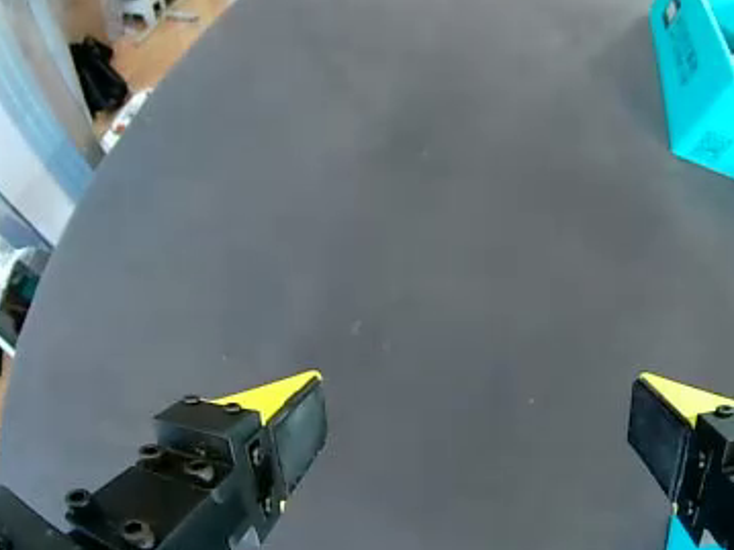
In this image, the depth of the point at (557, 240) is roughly 0.37 meters.
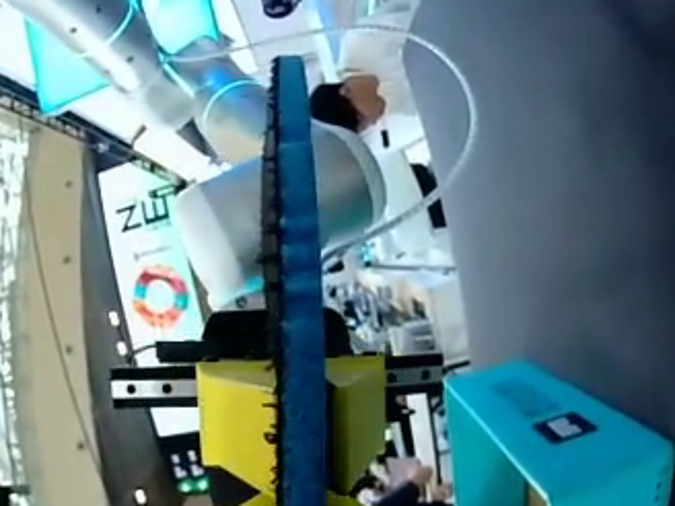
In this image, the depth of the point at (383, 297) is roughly 3.87 meters.
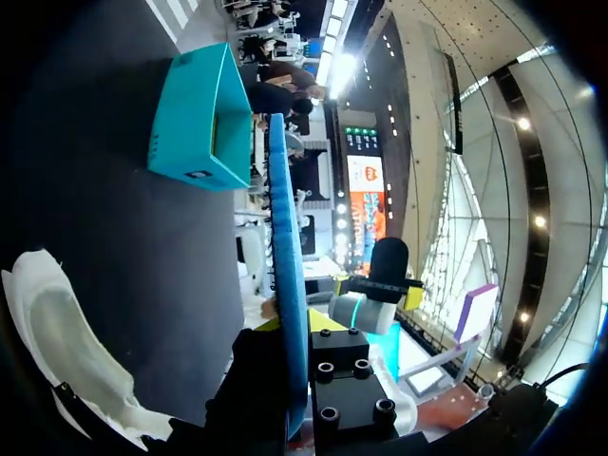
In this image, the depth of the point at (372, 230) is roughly 6.47 meters.
